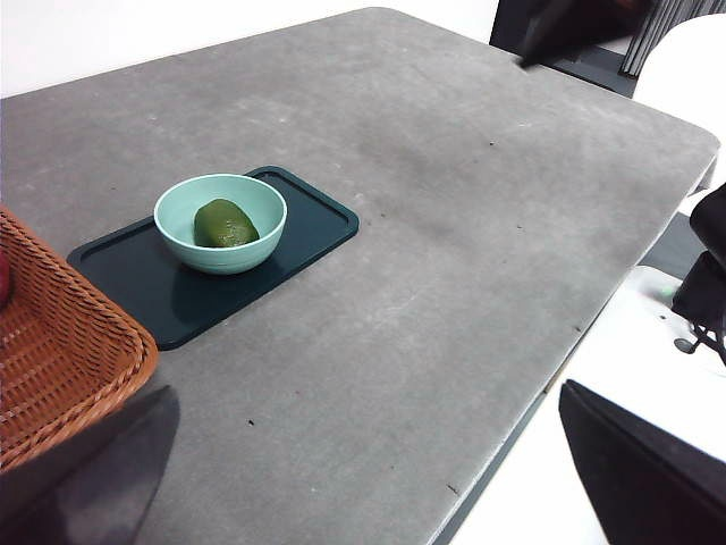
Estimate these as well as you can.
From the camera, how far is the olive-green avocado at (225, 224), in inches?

19.5 in

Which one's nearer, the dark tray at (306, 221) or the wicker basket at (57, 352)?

The wicker basket

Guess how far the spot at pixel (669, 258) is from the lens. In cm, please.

61.6 cm

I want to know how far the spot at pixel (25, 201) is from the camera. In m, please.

0.563 m

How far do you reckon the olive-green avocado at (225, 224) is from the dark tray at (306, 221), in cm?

11.1 cm

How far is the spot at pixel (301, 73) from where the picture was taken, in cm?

88.3 cm

